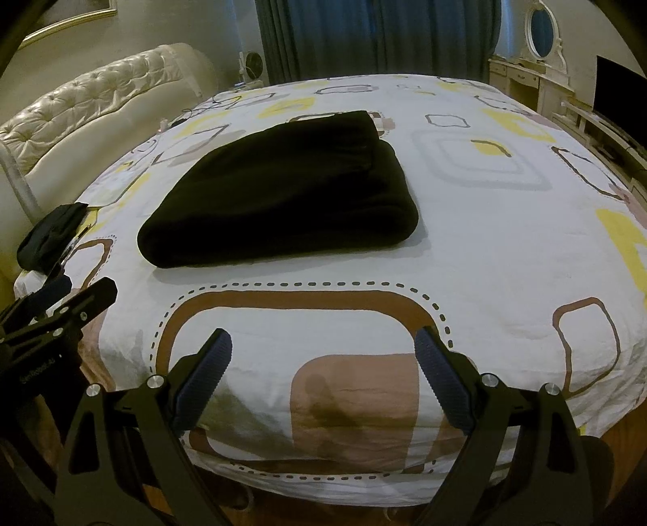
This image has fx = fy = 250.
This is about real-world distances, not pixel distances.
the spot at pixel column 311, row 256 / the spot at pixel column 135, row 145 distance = 118.5 centimetres
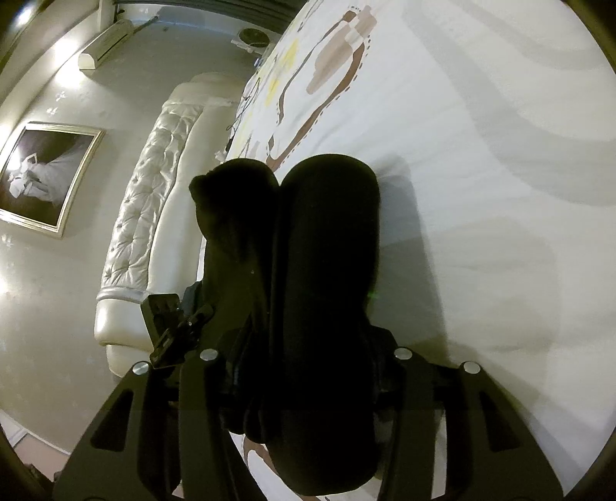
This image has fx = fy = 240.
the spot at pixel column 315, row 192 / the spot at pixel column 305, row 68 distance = 34.4 centimetres
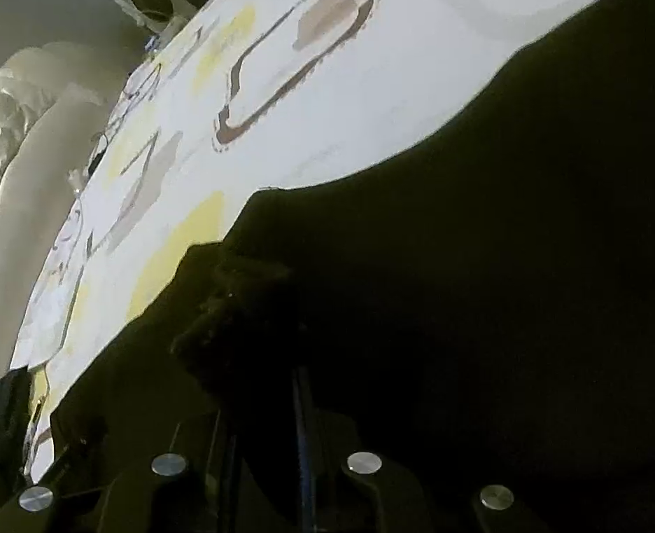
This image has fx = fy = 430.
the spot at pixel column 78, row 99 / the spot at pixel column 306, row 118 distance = 148.4 centimetres
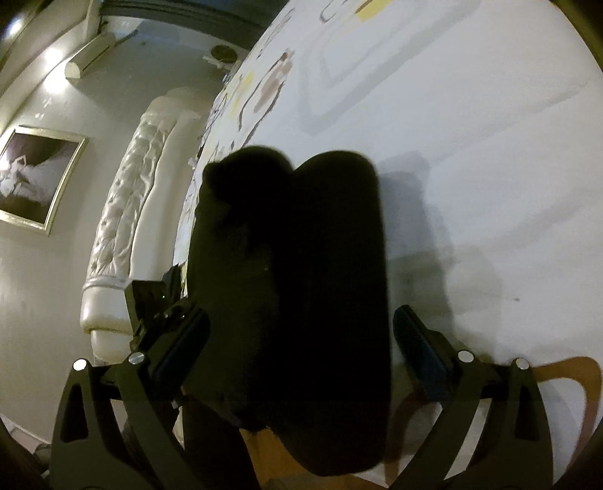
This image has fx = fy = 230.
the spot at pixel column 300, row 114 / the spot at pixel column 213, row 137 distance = 95.7 centimetres
